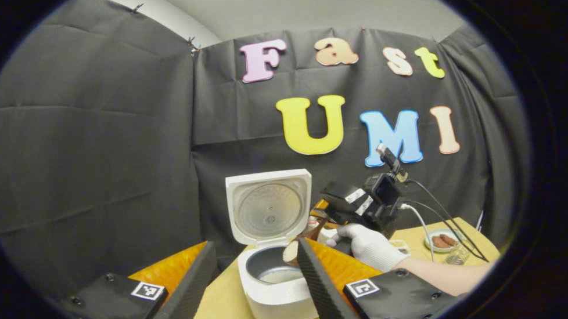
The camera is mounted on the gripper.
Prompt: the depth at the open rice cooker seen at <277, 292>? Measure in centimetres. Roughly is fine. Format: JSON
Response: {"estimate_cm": 31}

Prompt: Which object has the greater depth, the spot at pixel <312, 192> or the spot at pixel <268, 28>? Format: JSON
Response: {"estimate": "spot at pixel <268, 28>"}

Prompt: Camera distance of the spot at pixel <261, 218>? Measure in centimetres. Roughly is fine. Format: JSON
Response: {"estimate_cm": 54}

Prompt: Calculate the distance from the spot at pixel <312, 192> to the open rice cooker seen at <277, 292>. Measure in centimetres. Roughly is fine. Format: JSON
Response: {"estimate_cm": 67}

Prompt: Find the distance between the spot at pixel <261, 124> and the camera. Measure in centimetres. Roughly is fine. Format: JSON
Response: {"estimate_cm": 96}

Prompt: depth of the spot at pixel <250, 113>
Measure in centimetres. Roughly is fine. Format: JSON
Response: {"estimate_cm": 97}

